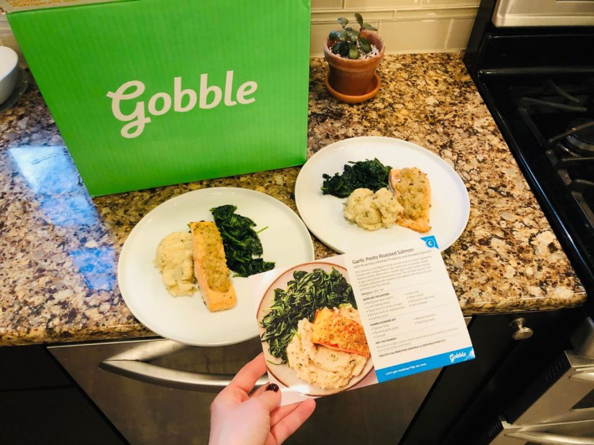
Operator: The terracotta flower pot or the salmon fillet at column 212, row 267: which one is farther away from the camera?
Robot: The terracotta flower pot
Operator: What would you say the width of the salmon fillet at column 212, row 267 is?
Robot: 4.3cm
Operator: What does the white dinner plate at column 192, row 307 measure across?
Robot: 25.5cm
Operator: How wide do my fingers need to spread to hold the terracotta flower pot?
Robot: 10.2cm
